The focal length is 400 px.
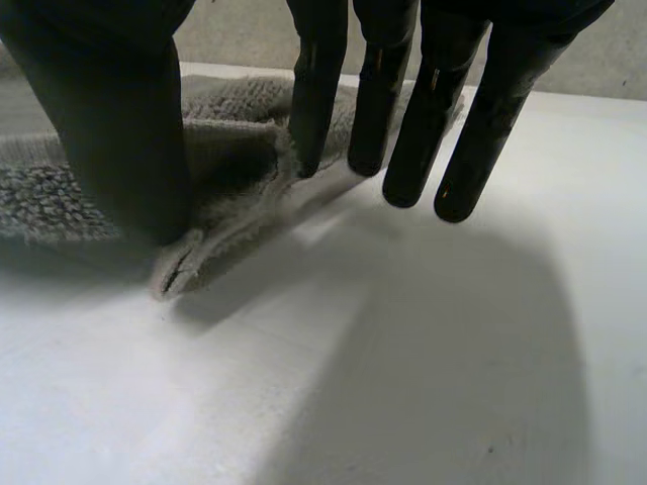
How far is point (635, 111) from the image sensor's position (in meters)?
0.45

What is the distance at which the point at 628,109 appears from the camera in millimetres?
454

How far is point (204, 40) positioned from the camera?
2.305 feet

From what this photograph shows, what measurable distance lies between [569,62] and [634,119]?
11.9cm

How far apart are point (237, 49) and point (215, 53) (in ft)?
0.15

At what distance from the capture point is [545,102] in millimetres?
478

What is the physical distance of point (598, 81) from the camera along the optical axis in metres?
0.49

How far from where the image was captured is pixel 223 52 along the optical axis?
695 millimetres

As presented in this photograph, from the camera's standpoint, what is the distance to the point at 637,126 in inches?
16.11

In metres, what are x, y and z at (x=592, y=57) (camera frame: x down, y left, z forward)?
(-0.223, -0.334, 0.482)

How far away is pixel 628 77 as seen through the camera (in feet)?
1.56

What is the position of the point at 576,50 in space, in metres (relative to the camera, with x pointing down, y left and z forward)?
(-0.233, -0.316, 0.486)

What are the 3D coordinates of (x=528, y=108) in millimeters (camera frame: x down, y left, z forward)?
(-152, -242, 458)

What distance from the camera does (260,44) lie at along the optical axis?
661mm
